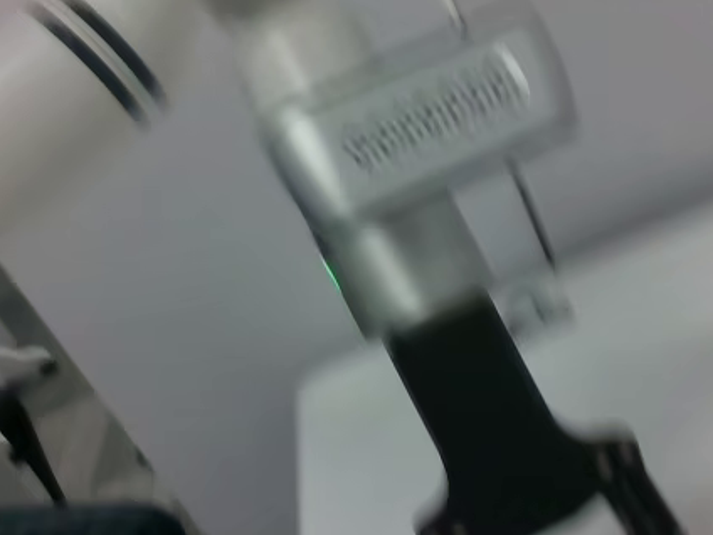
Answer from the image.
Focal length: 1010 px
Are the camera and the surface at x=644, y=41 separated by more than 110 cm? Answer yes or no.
no

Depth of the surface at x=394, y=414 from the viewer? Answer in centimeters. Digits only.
71.4

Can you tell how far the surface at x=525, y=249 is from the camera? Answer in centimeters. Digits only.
81.9

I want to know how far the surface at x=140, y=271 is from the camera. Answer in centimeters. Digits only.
80.6

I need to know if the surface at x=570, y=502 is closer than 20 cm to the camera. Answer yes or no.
no

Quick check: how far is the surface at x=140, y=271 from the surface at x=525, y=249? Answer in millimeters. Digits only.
307

